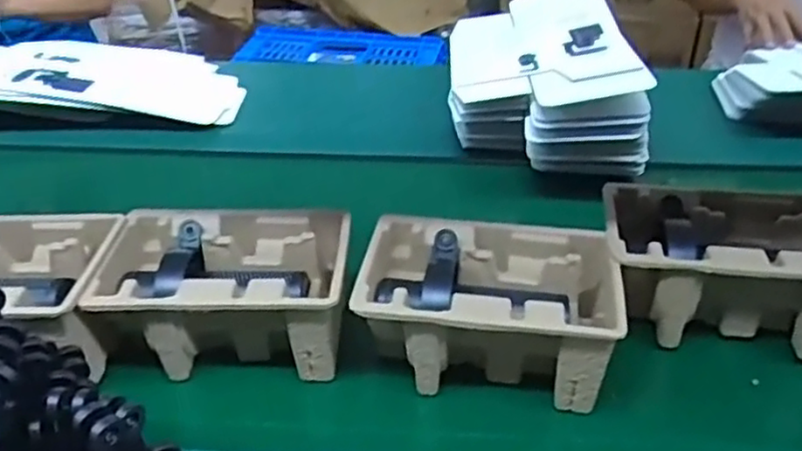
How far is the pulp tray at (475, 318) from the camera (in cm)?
63.8
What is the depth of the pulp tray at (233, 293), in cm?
66.3
